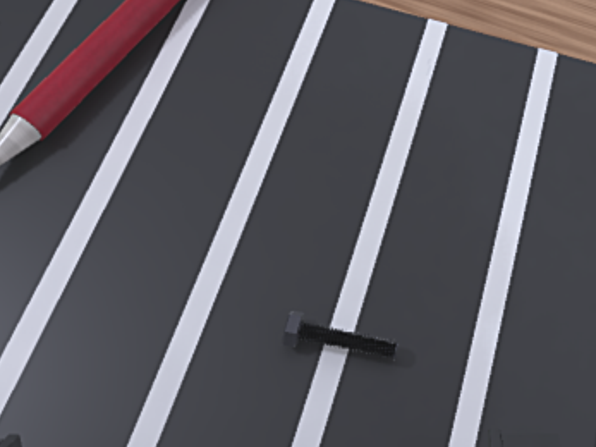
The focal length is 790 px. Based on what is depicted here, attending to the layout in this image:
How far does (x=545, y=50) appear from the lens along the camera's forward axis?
190 mm

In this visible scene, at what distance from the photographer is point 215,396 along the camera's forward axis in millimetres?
159

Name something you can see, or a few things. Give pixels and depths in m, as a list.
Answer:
- bolt (334, 337): 0.157 m

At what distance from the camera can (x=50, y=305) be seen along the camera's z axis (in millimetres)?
168

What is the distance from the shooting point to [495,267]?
0.545ft

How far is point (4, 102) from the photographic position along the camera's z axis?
190 mm
